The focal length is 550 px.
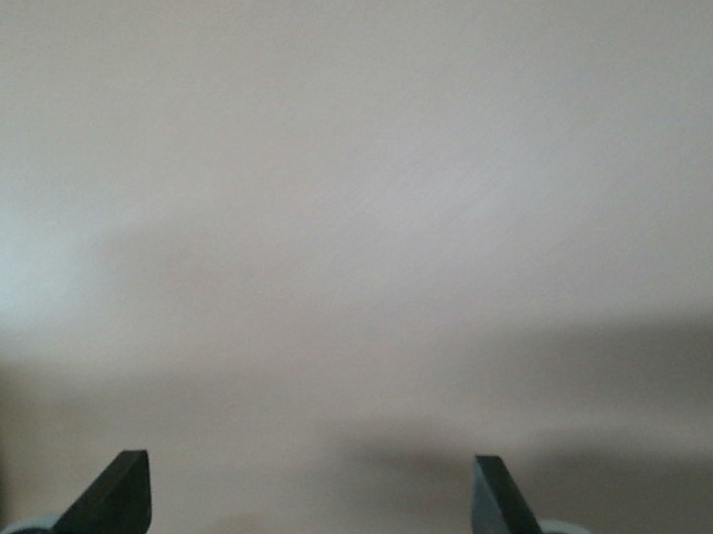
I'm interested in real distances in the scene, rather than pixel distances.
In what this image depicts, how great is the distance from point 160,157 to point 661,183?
225 millimetres

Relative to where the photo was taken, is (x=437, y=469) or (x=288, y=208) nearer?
(x=437, y=469)

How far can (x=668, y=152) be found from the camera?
19.4 cm

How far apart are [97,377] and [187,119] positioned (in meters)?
0.148

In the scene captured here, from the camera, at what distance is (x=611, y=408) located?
20.3cm

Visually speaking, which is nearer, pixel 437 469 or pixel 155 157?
pixel 437 469

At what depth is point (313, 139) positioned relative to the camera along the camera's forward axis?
0.805ft

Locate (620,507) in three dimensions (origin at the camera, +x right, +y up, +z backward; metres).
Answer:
(0.098, -0.089, -0.203)

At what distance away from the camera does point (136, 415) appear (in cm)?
28.7

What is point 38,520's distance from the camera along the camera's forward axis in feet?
0.969

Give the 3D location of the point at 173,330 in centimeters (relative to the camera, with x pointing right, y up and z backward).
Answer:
(-9.3, -3.2, -27.7)

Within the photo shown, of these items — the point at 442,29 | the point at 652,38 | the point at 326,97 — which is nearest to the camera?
the point at 652,38

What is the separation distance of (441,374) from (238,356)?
3.87 inches

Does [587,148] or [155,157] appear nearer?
[587,148]

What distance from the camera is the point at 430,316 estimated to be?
0.228 meters

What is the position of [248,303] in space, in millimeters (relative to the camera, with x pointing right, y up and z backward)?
(-51, -17, -260)

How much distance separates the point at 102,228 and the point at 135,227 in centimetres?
2.3

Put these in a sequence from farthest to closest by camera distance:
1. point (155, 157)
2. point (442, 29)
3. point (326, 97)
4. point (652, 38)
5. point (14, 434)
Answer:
1. point (14, 434)
2. point (155, 157)
3. point (326, 97)
4. point (442, 29)
5. point (652, 38)

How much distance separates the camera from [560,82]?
0.206 metres

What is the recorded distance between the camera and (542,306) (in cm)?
21.1

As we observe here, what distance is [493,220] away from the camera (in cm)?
21.7

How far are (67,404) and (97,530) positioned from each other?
218mm

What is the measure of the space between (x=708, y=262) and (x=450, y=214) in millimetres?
93
